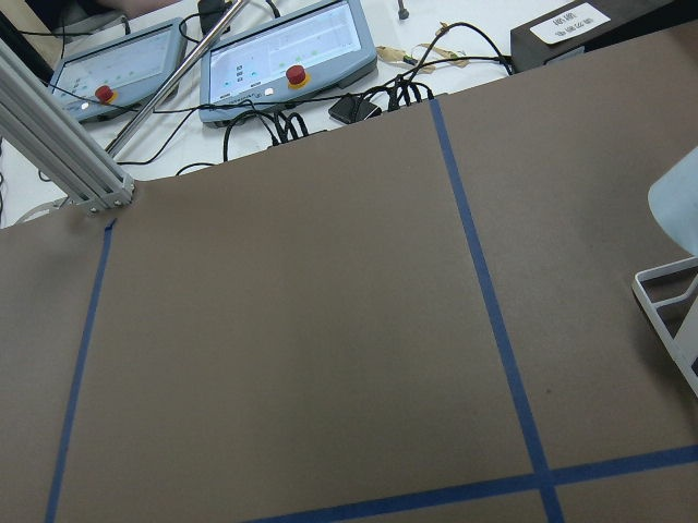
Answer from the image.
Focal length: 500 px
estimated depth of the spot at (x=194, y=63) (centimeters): 89.0
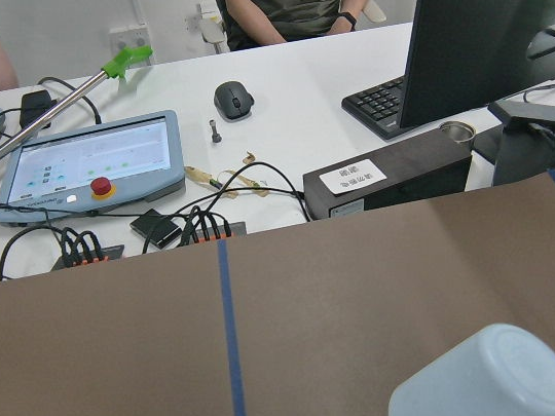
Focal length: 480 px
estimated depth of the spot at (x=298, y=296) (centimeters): 47.5
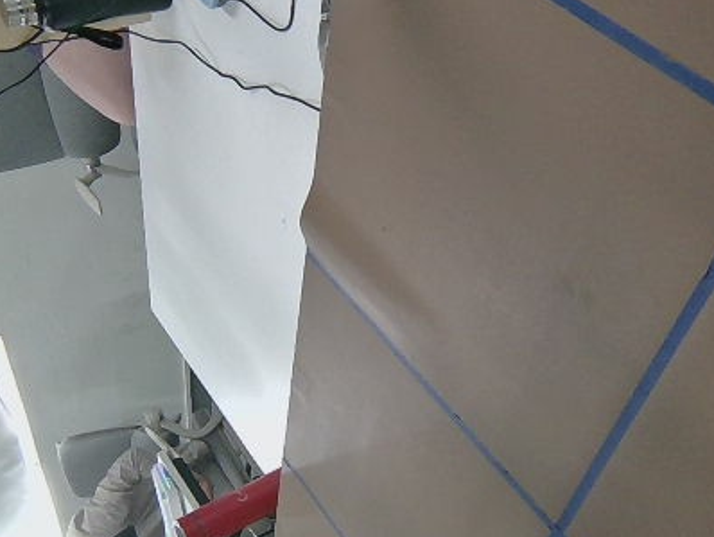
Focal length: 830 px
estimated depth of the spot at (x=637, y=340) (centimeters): 54.5
